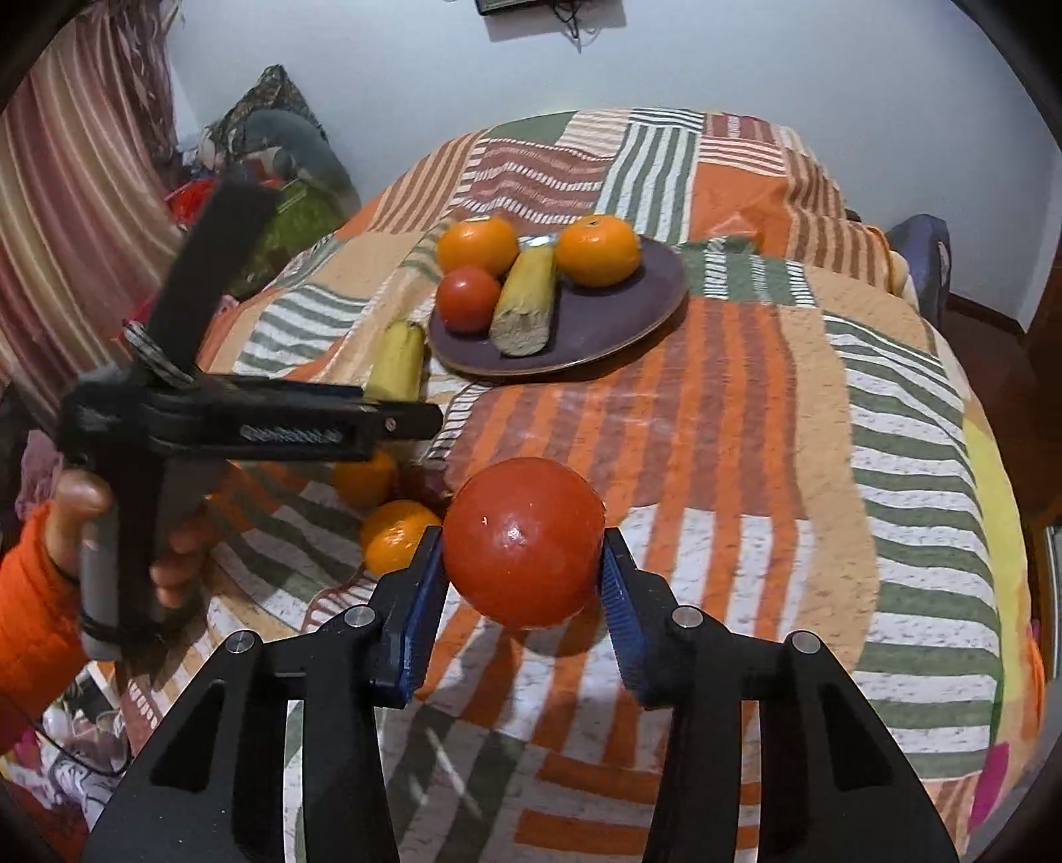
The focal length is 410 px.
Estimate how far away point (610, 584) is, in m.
0.095
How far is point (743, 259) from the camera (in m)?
0.268
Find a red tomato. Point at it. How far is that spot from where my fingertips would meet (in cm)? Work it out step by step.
Where the fingertips would meet: at (522, 553), depth ≈ 12.9 cm
Red tomato: at (524, 524), depth ≈ 9.4 cm
Ahead = object depth - fingertip depth = 9.4 - 12.9 = -3.5 cm
Right of the fingertips ≈ 0.0 cm
Down from the fingertips ≈ -1.7 cm
Total distance = √(ahead² + right² + down²) = √((-3.5)² + 0.0² + (-1.7)²) = 3.9 cm
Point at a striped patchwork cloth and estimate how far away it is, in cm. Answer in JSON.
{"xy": [731, 431], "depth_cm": 18.4}
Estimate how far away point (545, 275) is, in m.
0.267
